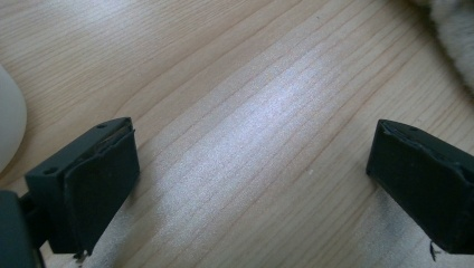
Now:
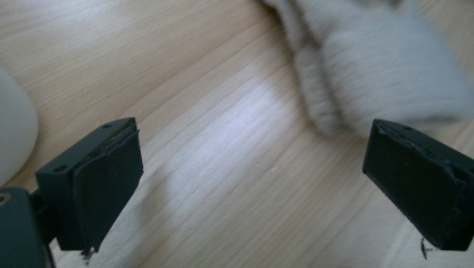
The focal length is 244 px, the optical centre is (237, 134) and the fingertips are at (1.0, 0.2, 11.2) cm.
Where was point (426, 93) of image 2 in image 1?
out of view
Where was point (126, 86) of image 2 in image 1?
[131, 70]
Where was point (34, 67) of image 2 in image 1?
[29, 51]
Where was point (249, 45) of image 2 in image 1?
[279, 18]
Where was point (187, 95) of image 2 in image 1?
[202, 80]
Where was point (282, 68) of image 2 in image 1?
[320, 45]
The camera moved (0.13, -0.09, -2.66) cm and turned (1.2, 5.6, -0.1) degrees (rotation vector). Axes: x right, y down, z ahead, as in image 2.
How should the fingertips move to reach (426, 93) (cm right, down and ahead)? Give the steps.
In image 1: out of view, so can't triangulate
Depth by eye ≈ 12.1 cm
Right of the camera = (x - centre x) · depth / focal length = (426 - 237) · 12.1 / 244 = 9.4 cm
Down from the camera = (y - centre y) · depth / focal length = (93 - 134) · 12.1 / 244 = -2.0 cm
Offset = (right, down, depth) - fingertips = (9.4, -2.0, 12.1) - (1.0, 0.2, 11.2) = (8.4, -2.2, 0.9) cm
Would the fingertips close on that exact spot? no
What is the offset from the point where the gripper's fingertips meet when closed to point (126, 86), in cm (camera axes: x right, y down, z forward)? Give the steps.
In image 1: (131, 70)
Lens distortion: small
Corrected for the turn = (131, 70) rotated by (-1.2, -5.6, 0.1) degrees = (102, 72)
Parallax in x = 102 - 126 = -24 px
Pixels from centre = 102 - 237 = -135 px
Depth = (focal length · move right - pixels from centre · move ahead) / parallax = (244 · 0.13 - (-135) · (-2.66)) / (-24) = (31.72 - 359.1) / (-24) = -327.38 / (-24) = 13.6 cm
Right of the camera = (x - centre x) · depth / focal length = (126 - 237) · 13.6 / 244 = -6.2 cm
Down from the camera = (y - centre y) · depth / focal length = (86 - 134) · 13.6 / 244 = -2.7 cm
Offset = (right, down, depth) - fingertips = (-6.2, -2.7, 13.6) - (1.0, 0.2, 11.2) = (-7.2, -2.9, 2.4) cm
Would the fingertips close on that exact spot? no
